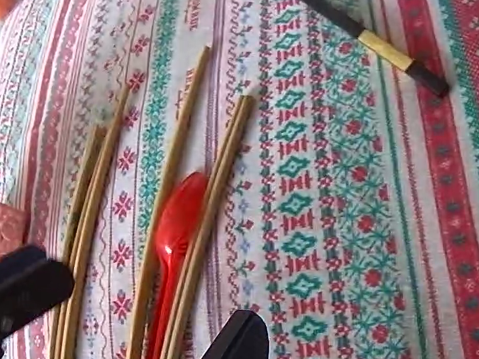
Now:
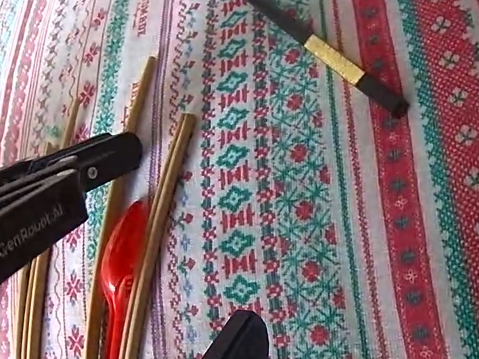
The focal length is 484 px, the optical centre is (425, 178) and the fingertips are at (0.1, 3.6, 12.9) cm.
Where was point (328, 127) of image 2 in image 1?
[380, 106]
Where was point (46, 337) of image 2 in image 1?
[87, 304]
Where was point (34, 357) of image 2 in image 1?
[73, 324]
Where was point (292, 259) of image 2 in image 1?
[348, 215]
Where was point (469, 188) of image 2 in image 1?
out of view
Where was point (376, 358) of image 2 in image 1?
[425, 293]
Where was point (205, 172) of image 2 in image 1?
[264, 145]
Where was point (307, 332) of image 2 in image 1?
[361, 276]
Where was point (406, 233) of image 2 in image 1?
[451, 188]
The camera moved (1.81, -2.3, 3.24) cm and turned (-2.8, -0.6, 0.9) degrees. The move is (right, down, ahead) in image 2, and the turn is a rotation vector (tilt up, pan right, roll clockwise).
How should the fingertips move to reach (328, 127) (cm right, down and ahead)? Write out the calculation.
Match in image 1: (380, 106)
Lens distortion: small
Without the rotation = (380, 106) rotated by (2.8, 0.6, -0.9) degrees = (383, 82)
Shift in x = 383 - 328 = 55 px
Pixels from centre = 383 - 425 = -42 px
Depth = (focal length * move right - pixels from centre * move ahead) / shift = (484 * 1.81 - (-42) * 3.24) / 55 = (876.04 - (-136.08)) / 55 = 1012.12 / 55 = 18.4 cm
Right of the camera = (x - centre x) * depth / focal length = (328 - 425) * 18.4 / 484 = -3.7 cm
Down from the camera = (y - centre y) * depth / focal length = (127 - 178) * 18.4 / 484 = -1.9 cm
From the fingertips = (right, down, depth) - fingertips = (-3.7, -1.9, 18.4) - (0.1, 3.6, 12.9) = (-3.8, -5.5, 5.5) cm
If I closed now, would that point be between the fingertips? no
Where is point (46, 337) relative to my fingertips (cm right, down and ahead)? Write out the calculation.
Match in image 1: (87, 304)
Lens distortion: too large to triangulate
Estimated depth ~ 19.9 cm
Right of the camera ~ -21.3 cm
Down from the camera ~ 9.0 cm
From the fingertips = (right, down, depth) - fingertips = (-21.3, 9.0, 19.9) - (0.1, 3.6, 12.9) = (-21.4, 5.4, 7.0) cm
If I closed now, would that point be between the fingertips? no
